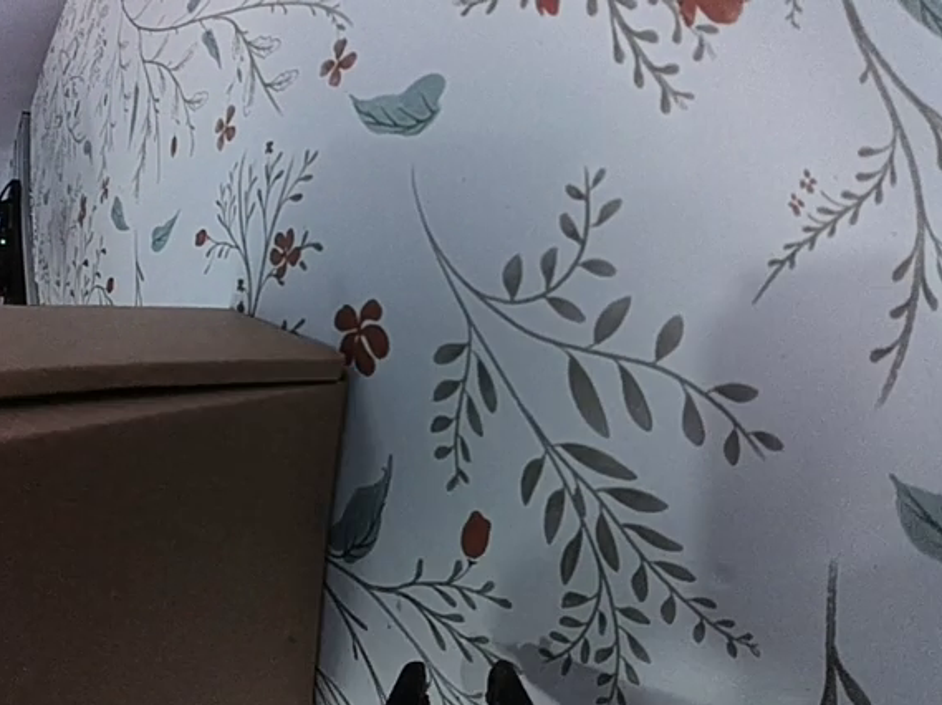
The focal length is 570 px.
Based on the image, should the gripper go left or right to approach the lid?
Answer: Left
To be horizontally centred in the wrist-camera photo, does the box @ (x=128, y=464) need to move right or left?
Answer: Right
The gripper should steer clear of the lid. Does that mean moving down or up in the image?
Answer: Down
